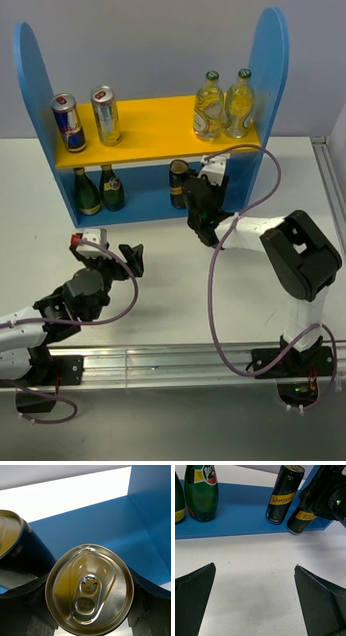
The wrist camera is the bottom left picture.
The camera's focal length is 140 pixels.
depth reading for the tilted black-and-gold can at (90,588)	7.8 cm
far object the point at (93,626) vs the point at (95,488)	the point at (95,488)
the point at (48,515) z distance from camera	30.6 cm
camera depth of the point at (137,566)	22.8 cm
